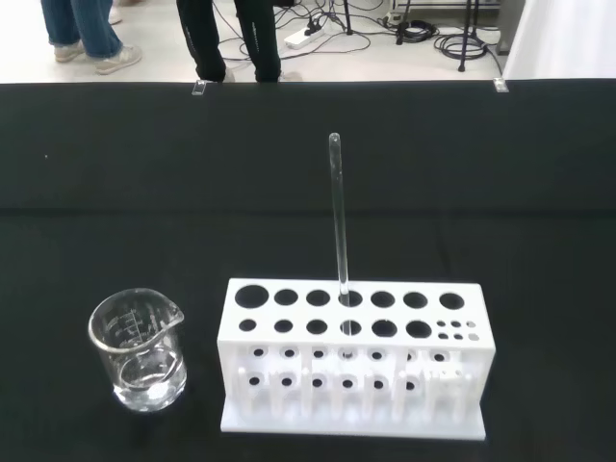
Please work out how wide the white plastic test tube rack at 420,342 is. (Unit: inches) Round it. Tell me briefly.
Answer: Around 5 inches across.
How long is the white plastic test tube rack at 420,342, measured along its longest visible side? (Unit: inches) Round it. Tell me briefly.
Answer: Estimated 9 inches.
